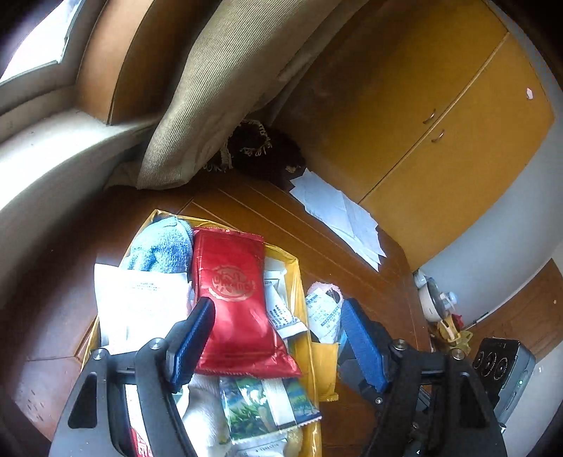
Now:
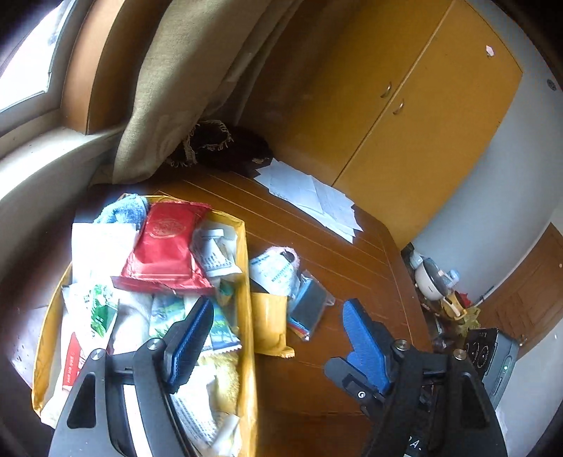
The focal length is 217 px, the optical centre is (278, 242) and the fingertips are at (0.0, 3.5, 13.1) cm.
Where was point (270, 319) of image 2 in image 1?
[323, 370]
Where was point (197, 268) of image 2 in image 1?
[280, 344]
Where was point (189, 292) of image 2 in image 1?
[270, 370]
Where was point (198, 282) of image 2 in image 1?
[281, 359]
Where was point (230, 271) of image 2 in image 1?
[297, 329]
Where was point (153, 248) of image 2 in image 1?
[221, 315]
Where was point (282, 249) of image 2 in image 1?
[328, 287]
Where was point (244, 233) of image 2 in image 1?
[299, 274]
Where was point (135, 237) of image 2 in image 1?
[189, 293]
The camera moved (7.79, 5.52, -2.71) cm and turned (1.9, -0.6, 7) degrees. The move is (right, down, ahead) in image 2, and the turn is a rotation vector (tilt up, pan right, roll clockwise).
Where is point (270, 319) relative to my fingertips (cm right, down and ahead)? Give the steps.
Match in image 1: (323, 370)
Lens distortion: too large to triangulate
Depth by eye ≈ 22.9 cm
Right of the camera ≈ -0.8 cm
Down from the camera ≈ 8.5 cm
From the fingertips = (right, down, depth) - fingertips = (-0.8, 8.5, 22.9) - (0.0, 3.5, 13.1) = (-0.8, 5.0, 9.8) cm
If I closed now, would that point be between the fingertips? no
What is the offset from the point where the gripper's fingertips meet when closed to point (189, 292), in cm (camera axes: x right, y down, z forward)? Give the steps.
Match in image 1: (270, 370)
Lens distortion: too large to triangulate
Depth by eye ≈ 15.8 cm
Right of the camera ≈ -7.0 cm
Down from the camera ≈ 3.9 cm
From the fingertips = (right, down, depth) - fingertips = (-7.0, 3.9, 15.8) - (0.0, 3.5, 13.1) = (-7.0, 0.4, 2.7) cm
If I closed now, would that point be between the fingertips? no
